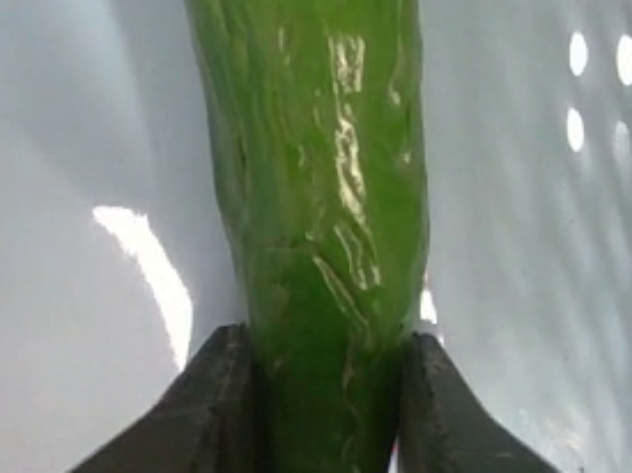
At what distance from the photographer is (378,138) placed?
0.377 feet

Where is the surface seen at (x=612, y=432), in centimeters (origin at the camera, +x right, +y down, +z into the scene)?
(4.8, 3.2, 16.1)

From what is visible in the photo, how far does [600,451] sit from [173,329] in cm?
7.2

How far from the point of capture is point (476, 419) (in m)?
0.107

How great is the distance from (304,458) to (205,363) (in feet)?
0.057

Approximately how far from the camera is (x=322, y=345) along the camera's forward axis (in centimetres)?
12.0

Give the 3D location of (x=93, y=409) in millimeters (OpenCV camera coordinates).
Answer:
(-35, 27, 156)

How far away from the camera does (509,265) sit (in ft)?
0.497

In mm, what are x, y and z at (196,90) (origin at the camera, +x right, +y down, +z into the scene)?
(-17, -21, 141)

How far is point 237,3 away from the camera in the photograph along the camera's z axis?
10.9 centimetres

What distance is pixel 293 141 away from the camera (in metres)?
0.113

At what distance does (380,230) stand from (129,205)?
0.147ft

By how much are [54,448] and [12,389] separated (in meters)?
0.012

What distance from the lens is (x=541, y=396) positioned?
15.8 cm

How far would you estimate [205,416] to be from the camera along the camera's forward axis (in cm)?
10.7

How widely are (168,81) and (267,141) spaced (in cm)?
3.3

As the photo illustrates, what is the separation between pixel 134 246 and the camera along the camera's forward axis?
0.486ft

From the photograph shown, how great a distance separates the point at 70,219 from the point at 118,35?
0.028m
